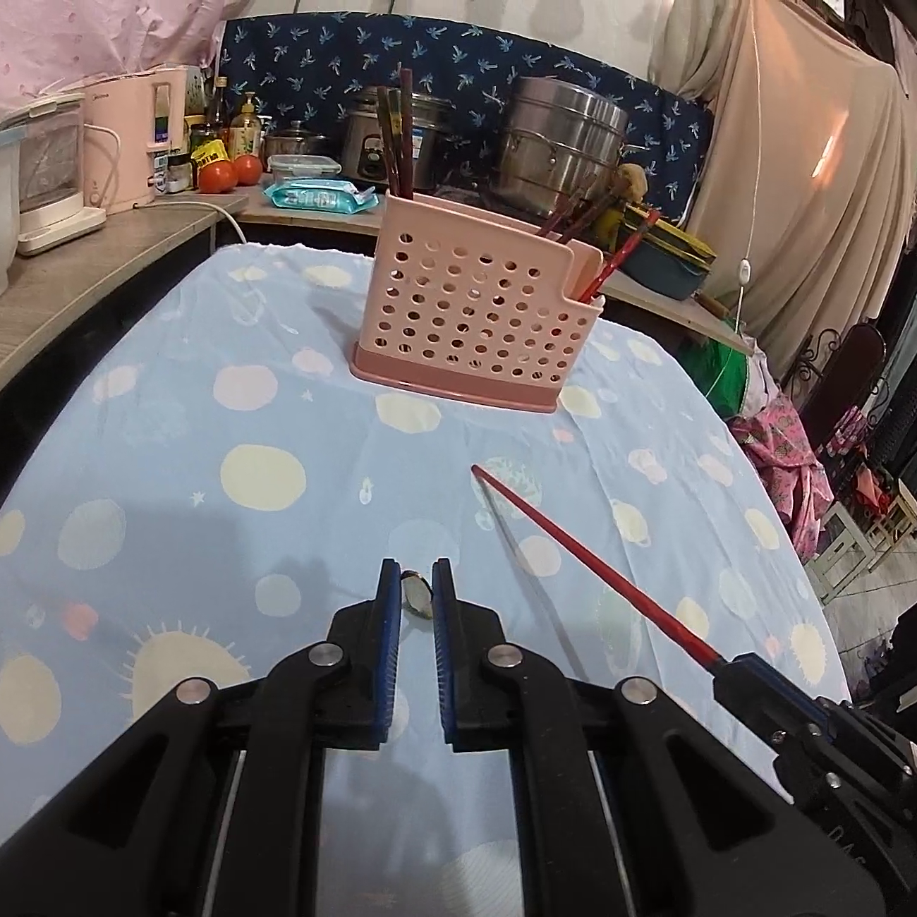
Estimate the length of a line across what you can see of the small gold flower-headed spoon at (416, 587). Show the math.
Actual size ≈ 2.4 cm
Edges: (416, 571), (418, 616)
Size in pixels = sqrt((418 - 416)^2 + (616 - 571)^2) = 45 px
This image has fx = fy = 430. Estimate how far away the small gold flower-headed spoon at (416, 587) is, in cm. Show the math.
Distance = focal length * actual size / size in pixels = 430 * 2.4 / 45 = 22.9 cm
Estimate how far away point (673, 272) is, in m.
0.726
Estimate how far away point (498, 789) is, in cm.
15.2
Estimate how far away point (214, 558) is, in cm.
20.6
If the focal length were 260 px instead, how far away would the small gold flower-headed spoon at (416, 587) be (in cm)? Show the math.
Distance = focal length * actual size / size in pixels = 260 * 2.4 / 45 = 13.9 cm
